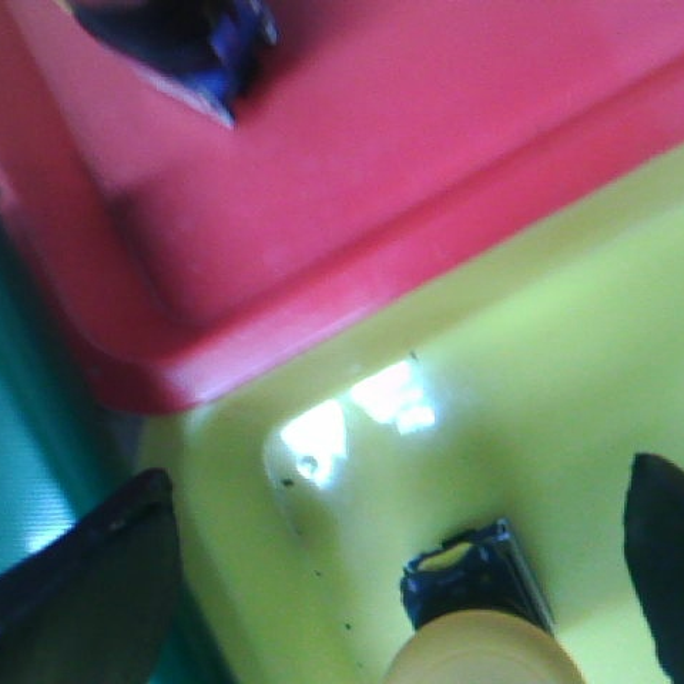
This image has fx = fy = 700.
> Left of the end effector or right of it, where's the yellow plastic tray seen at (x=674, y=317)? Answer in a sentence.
Aligning the TCP with the yellow plastic tray seen at (x=674, y=317) requires a shift to the right.
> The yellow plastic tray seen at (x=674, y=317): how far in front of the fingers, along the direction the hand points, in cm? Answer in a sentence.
The along-axis distance from the fingertips to the yellow plastic tray seen at (x=674, y=317) works out to 8.8 cm.
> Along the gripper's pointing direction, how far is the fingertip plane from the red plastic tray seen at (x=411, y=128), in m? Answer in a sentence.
Measured along the approach axis, the fingertips are short of the red plastic tray seen at (x=411, y=128) by 0.116 m.
